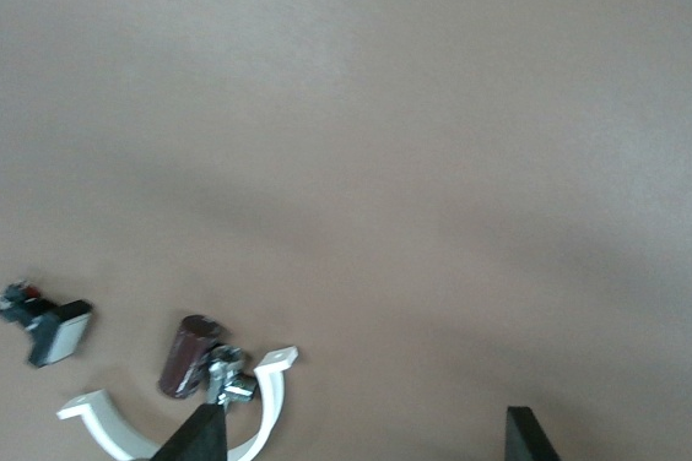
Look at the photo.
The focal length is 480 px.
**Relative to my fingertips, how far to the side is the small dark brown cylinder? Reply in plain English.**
About 13.7 cm to the left.

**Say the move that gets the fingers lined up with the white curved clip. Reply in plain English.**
Translate 22.2 cm to the left and 10.8 cm down.

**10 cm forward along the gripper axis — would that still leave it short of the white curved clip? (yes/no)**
Yes

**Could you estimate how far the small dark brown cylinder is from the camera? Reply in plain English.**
Around 35.6 cm.

